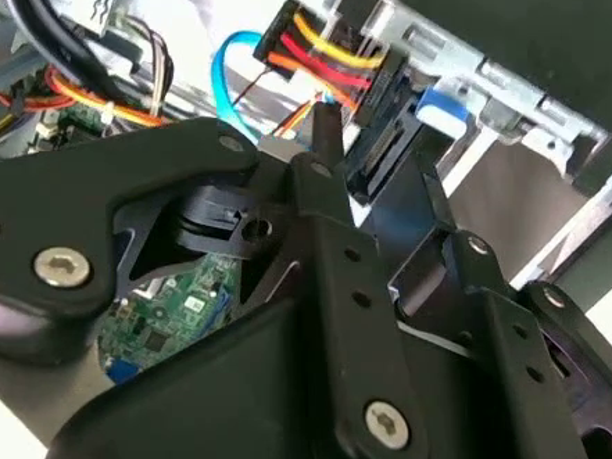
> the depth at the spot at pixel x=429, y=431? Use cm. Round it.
8 centimetres
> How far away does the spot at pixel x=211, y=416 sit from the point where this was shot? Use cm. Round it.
7 centimetres
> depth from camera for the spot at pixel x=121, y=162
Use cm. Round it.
9 centimetres
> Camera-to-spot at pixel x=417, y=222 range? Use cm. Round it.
13 centimetres
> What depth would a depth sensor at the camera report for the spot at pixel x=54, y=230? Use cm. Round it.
7 centimetres
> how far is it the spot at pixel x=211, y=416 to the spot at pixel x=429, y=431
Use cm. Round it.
3 centimetres
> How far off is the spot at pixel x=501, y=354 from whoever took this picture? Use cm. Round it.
9 centimetres
